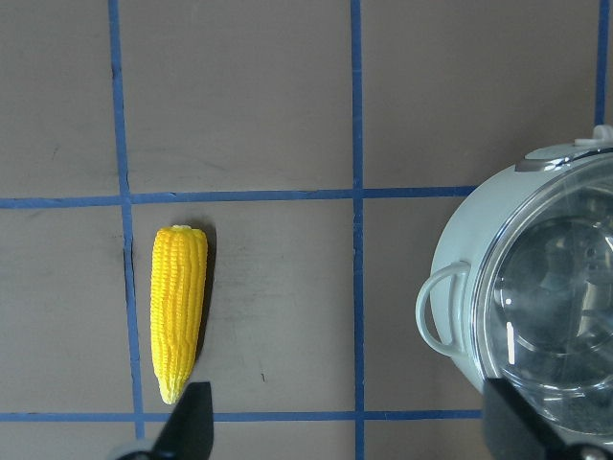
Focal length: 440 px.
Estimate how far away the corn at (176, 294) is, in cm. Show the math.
Physical span ≈ 18.3 cm
Edges: (170, 403), (181, 226)
Span in the image = √((181 - 170)² + (403 - 226)²) = 177 px
Depth = focal length × physical span / span in the image = 440 × 18.3 / 177 = 45.5 cm
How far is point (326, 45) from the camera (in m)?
0.439
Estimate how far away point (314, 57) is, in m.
0.441
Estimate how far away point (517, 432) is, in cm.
12.0
